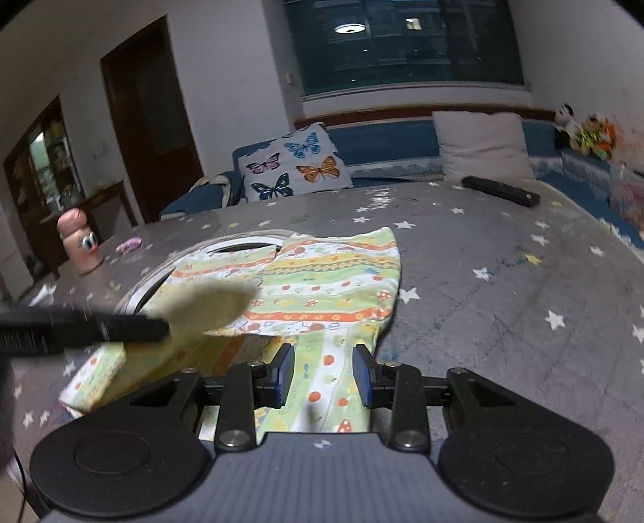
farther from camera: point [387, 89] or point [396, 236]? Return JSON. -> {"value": "point [387, 89]"}
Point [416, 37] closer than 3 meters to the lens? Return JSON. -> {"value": true}
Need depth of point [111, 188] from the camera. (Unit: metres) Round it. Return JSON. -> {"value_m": 2.2}
